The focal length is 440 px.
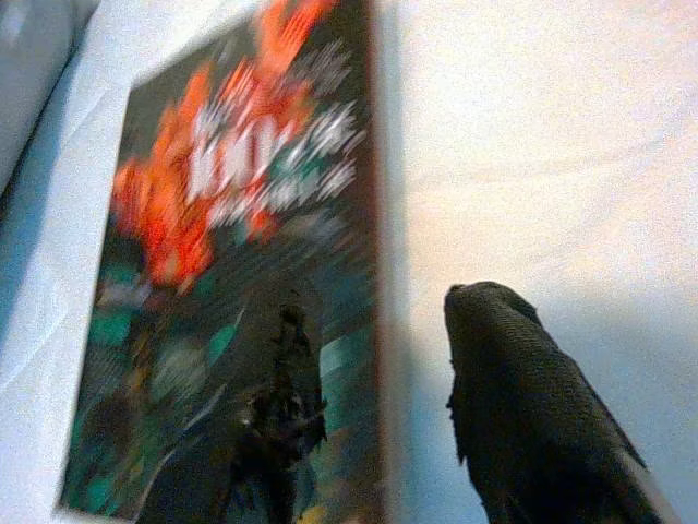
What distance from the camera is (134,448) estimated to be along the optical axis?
7.33 inches

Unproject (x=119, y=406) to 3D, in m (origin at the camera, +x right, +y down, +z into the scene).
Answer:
(-0.101, 0.065, 0.196)

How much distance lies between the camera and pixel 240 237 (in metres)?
0.18

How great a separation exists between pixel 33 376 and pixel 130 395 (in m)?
0.09

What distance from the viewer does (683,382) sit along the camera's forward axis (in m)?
0.11

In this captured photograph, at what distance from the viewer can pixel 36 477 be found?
21.3 cm

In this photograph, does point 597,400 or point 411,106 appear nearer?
point 597,400

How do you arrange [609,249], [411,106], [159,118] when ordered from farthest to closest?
[159,118] → [411,106] → [609,249]

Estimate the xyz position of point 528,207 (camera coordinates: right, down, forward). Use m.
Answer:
(0.058, -0.017, 0.142)

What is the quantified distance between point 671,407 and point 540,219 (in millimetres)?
61

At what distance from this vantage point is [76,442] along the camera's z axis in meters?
0.20

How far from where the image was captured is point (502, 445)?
7.0 centimetres

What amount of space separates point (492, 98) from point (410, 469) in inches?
5.03

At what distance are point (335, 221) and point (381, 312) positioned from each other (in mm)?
37

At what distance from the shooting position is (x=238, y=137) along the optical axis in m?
0.19

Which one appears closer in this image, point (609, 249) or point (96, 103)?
point (609, 249)

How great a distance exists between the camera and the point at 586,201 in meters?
0.13

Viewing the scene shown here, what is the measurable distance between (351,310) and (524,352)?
0.258ft

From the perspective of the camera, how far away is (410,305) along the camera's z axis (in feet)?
0.49

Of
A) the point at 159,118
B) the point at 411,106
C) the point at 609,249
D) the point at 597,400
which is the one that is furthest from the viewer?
the point at 159,118

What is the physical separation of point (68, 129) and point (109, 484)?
23.3cm

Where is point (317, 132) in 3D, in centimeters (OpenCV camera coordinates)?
(-1.1, -4.9, 17.2)

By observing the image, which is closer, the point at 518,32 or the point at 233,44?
the point at 518,32
